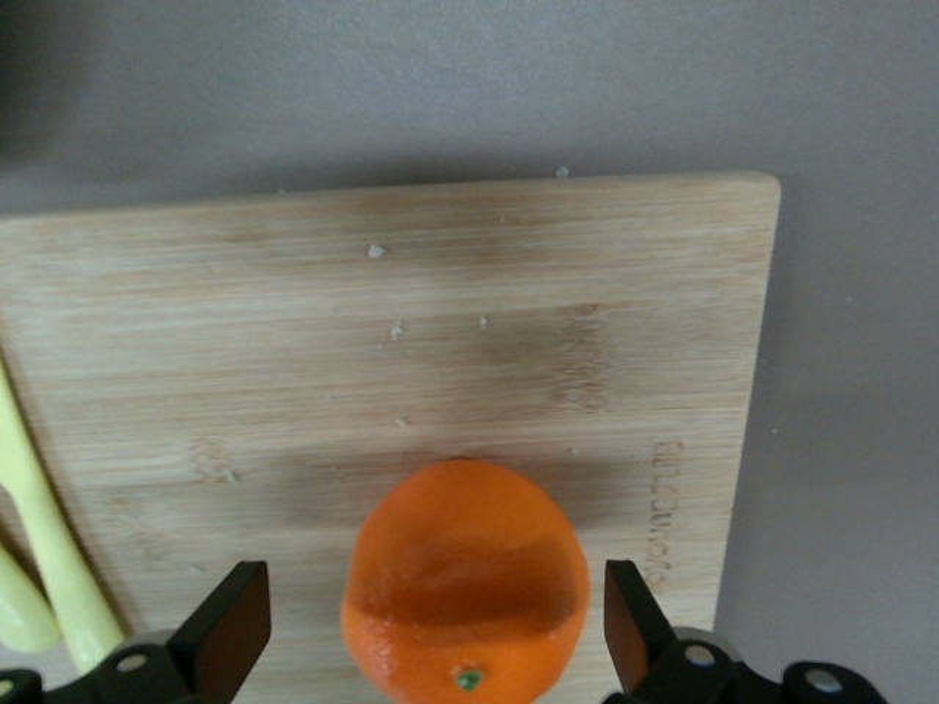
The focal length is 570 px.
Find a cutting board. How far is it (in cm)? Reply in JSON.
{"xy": [236, 367], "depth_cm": 17.5}
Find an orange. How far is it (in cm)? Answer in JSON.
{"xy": [467, 590], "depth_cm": 14.6}
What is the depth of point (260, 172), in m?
0.17
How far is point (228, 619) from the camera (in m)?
0.12
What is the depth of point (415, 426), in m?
0.18
